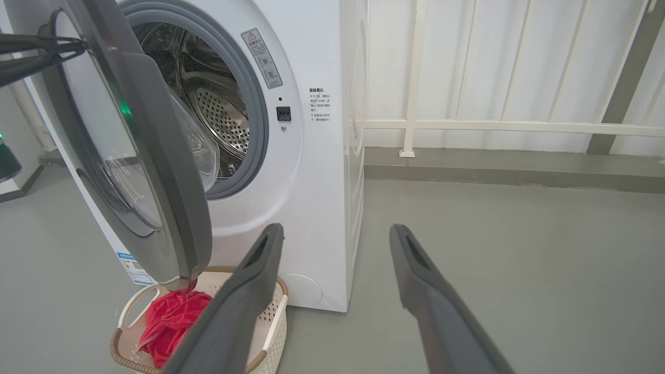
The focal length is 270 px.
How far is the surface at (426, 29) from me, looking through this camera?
127.7 centimeters
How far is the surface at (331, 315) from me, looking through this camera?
63.3 centimeters
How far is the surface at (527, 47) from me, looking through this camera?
123.0 centimeters
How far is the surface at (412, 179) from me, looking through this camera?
129.3 centimeters
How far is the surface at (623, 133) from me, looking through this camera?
118.3 centimeters
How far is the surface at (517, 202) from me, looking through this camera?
108.3 centimeters
